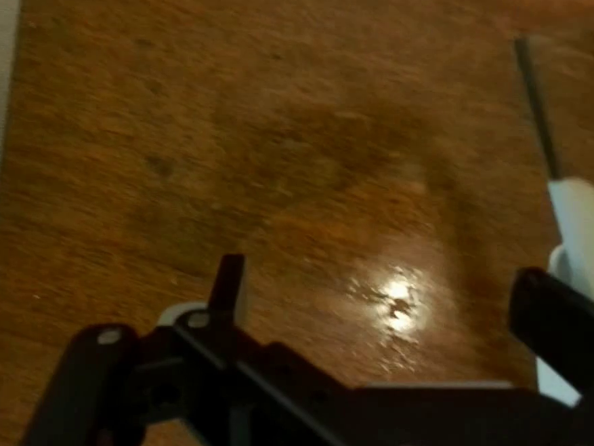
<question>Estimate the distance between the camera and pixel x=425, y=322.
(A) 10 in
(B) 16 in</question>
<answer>A</answer>
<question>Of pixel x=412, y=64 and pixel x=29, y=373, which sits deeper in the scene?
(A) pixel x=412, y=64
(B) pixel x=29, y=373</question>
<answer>B</answer>
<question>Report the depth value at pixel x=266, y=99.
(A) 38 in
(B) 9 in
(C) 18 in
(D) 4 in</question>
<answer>B</answer>
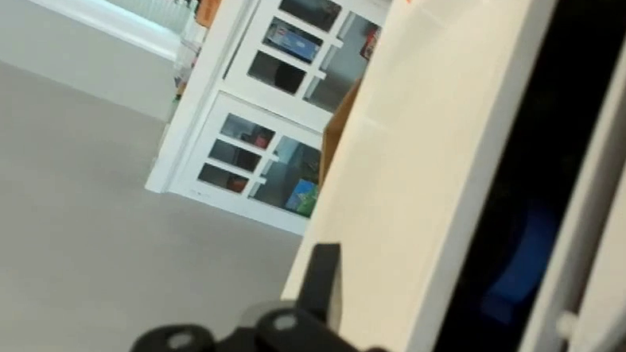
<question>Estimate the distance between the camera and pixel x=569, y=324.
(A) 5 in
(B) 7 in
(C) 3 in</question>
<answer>B</answer>
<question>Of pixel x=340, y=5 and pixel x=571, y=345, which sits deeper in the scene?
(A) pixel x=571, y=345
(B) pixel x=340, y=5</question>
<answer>B</answer>
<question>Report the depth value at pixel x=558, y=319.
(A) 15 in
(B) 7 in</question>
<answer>B</answer>
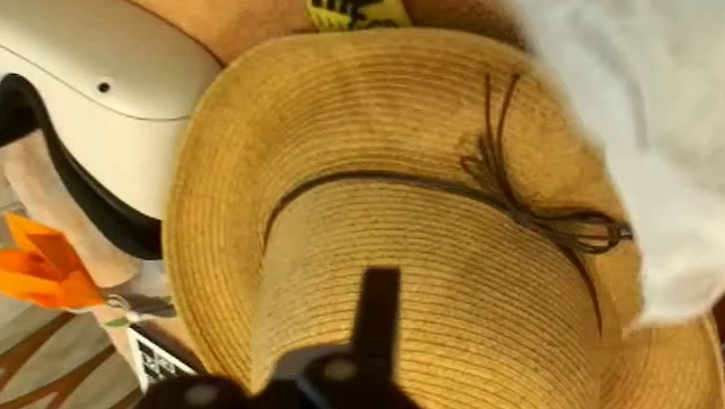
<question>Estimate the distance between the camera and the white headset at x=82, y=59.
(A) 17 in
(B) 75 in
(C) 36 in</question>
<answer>A</answer>
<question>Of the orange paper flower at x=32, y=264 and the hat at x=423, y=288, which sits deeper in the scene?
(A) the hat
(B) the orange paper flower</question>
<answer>B</answer>
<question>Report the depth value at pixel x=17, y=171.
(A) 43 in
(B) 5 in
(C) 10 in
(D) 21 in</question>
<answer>D</answer>
